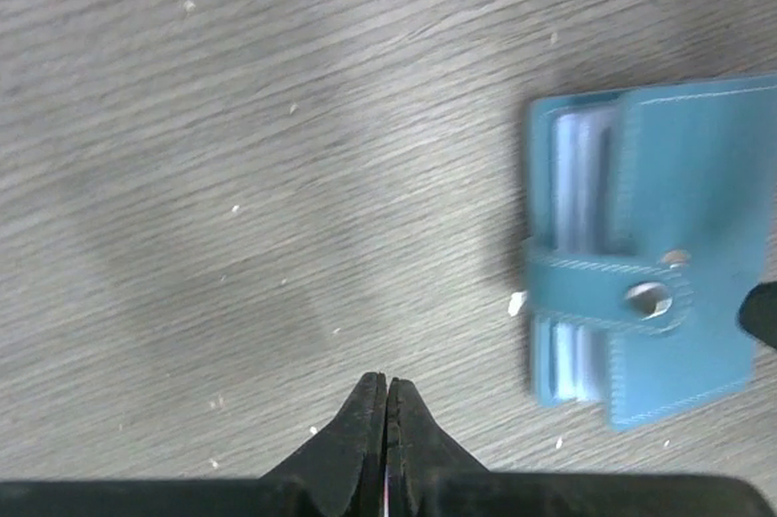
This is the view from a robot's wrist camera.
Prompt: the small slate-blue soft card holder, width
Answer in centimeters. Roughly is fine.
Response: 8

